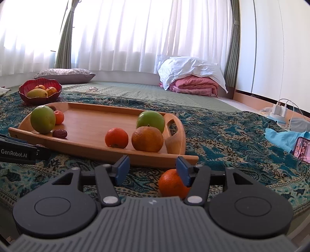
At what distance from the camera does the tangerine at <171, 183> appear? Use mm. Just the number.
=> 131
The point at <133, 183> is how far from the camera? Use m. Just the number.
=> 0.179
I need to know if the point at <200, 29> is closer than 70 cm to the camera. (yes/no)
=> No
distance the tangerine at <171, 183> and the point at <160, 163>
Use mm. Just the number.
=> 80
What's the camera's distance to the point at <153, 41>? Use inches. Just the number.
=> 62.3
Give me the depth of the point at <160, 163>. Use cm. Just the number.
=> 21.0
